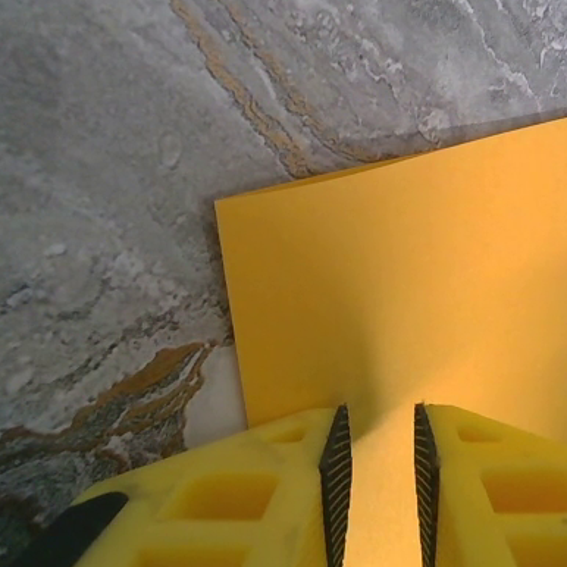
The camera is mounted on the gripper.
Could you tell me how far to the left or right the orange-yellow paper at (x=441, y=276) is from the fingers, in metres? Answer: My estimate is 0.011 metres right.
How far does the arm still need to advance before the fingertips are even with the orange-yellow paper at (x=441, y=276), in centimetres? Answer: Around 2.1 centimetres forward.
